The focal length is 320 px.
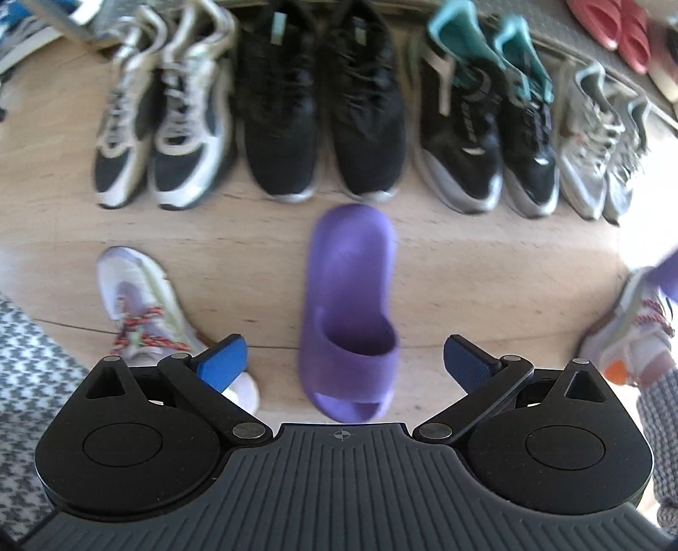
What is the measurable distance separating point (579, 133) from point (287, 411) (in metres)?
0.541

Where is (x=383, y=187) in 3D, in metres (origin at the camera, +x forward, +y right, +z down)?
(0.313, 0.038, -0.082)

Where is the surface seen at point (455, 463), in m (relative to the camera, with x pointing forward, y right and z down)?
(0.050, 0.021, 0.038)

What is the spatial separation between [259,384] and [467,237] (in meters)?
0.314

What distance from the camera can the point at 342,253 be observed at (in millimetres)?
333

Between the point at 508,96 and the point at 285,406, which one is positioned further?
the point at 285,406

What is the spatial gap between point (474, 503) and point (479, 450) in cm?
1.5

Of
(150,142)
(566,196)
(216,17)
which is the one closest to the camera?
(216,17)

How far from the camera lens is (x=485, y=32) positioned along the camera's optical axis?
10.78 inches

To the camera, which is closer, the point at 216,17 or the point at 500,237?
the point at 216,17

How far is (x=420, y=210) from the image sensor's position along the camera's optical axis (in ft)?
1.176

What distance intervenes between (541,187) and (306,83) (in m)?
0.283

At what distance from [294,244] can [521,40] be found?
37.9 centimetres

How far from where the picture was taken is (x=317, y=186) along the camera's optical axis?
350mm

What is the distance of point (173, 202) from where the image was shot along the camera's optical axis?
0.292 metres

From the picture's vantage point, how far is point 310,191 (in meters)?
0.321

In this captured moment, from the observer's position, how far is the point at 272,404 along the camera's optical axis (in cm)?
37.0

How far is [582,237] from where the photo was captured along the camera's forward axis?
37.8 cm

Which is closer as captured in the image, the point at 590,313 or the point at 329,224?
the point at 329,224

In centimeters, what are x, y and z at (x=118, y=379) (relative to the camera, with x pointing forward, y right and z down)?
(7.3, -6.9, 3.4)

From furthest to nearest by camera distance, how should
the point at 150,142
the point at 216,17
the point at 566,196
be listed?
1. the point at 566,196
2. the point at 150,142
3. the point at 216,17

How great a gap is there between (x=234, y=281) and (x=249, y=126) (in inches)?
6.90

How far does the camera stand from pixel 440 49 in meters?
0.270
